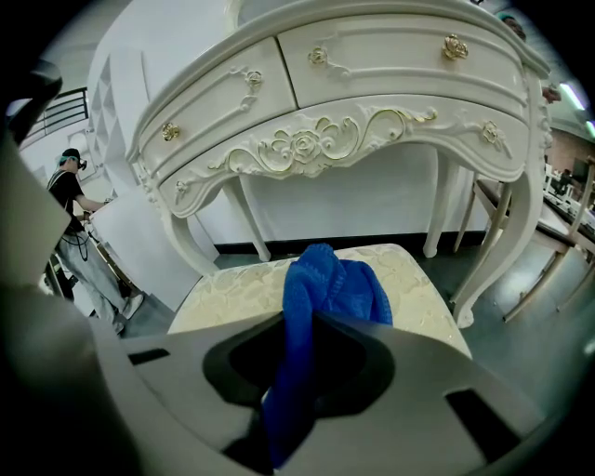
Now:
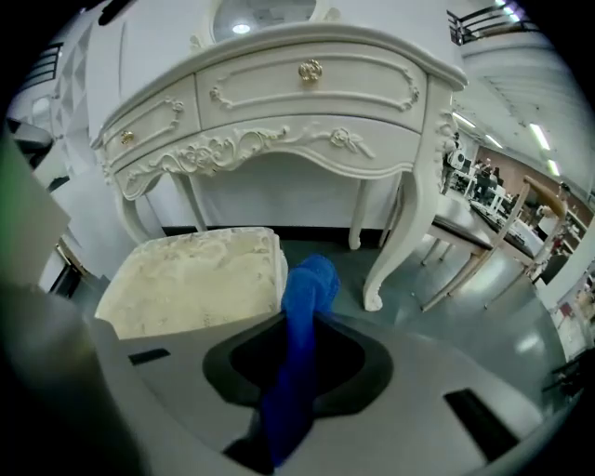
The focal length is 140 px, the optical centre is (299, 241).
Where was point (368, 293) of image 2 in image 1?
[463, 309]
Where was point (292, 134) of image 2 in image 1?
[440, 119]
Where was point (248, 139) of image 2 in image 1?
[382, 121]
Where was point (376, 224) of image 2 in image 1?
[452, 226]
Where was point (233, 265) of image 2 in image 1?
[418, 318]
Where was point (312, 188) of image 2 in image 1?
[384, 191]
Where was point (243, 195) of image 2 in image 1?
[304, 205]
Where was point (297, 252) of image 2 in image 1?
hidden
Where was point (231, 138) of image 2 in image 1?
[353, 118]
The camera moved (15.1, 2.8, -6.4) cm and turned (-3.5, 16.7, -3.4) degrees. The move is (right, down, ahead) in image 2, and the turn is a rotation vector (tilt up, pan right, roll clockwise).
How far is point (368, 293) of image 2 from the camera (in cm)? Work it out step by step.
Match in image 1: (463, 309)
Lens distortion: too large to triangulate
Estimated depth: about 47.3 cm
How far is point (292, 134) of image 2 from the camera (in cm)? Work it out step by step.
Match in image 1: (440, 119)
Lens distortion: too large to triangulate
Estimated depth: about 18.5 cm
